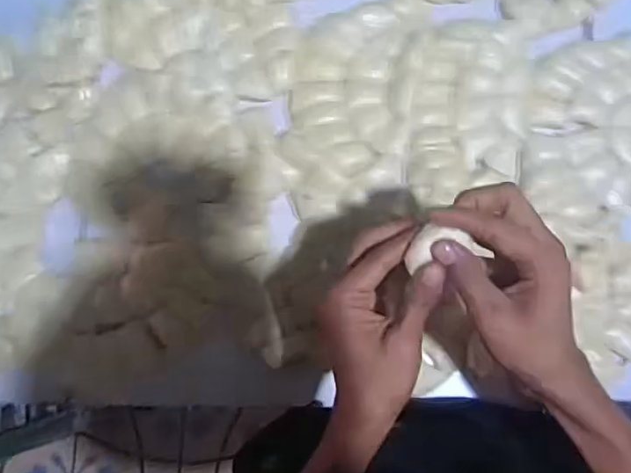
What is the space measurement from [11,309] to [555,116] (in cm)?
55.5

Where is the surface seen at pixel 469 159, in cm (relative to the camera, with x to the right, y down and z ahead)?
(15.7, -7.8, 55.3)

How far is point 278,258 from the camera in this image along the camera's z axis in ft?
1.817

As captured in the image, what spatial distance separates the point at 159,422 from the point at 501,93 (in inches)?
47.69

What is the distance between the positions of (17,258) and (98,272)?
8.0 cm

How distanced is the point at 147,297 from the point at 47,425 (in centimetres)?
62.4

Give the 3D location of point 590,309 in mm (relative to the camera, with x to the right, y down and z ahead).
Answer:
(277, 73, 539)

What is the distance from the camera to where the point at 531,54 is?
0.554m

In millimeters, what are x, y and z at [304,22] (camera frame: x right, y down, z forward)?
(-7, -216, 571)

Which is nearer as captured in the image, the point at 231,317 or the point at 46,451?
the point at 231,317

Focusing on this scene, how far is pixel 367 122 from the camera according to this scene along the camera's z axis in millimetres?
561

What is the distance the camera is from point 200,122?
56.6 centimetres

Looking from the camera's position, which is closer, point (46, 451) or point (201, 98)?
point (201, 98)

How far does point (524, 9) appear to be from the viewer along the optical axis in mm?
556

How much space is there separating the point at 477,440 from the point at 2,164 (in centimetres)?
49.5

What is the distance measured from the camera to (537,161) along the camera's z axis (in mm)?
543

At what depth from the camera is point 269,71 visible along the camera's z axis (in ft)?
1.876

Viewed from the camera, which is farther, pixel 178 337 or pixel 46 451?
pixel 46 451

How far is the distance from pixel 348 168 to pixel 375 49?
12.4cm

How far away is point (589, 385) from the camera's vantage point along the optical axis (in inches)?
14.09

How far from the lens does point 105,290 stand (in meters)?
0.549
